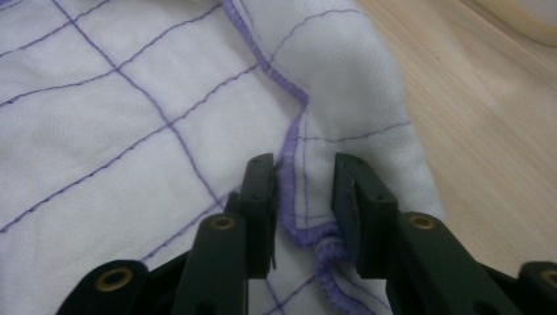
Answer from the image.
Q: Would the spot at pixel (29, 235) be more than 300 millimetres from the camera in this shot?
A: Nope.
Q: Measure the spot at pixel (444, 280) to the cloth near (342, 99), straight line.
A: Roughly 58 millimetres in a straight line.
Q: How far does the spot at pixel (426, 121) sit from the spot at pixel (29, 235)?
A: Around 173 millimetres.
